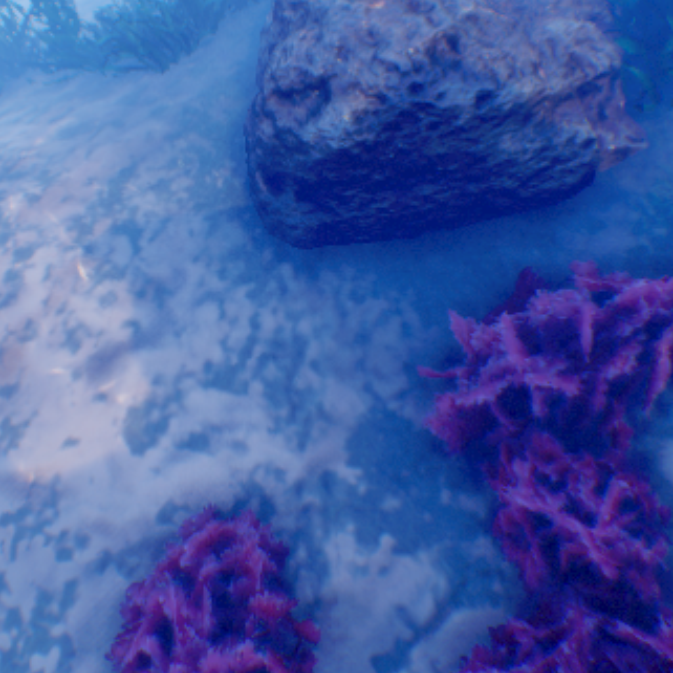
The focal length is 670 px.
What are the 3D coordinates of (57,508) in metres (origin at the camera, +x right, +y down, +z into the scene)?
(-2.28, 1.37, 5.40)

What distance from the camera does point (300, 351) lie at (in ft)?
20.1

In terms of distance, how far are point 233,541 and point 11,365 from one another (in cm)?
280

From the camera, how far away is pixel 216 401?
5895 mm

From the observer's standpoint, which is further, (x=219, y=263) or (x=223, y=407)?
(x=219, y=263)

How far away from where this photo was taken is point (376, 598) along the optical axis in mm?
5020

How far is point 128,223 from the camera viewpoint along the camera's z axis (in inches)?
273

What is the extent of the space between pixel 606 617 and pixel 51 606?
370 cm

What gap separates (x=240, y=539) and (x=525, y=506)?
198 centimetres

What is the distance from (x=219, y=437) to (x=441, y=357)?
6.52 ft

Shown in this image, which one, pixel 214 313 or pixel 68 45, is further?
pixel 68 45

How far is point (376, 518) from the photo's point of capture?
532cm

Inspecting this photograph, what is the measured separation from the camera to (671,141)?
6404mm

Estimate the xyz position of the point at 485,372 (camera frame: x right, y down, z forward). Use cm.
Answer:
(105, 22, 521)

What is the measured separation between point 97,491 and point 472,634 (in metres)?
2.96

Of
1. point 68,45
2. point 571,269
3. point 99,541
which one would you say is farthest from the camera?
point 68,45

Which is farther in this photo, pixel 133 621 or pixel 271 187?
pixel 271 187

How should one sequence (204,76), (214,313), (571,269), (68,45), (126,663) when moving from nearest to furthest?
(126,663) → (571,269) → (214,313) → (204,76) → (68,45)

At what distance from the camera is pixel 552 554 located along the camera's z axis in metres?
4.80

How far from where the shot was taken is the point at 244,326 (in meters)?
6.26

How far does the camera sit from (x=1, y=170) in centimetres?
782

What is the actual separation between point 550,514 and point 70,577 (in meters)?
3.44

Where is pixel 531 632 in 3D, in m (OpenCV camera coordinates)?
(1.09, 1.69, 4.41)
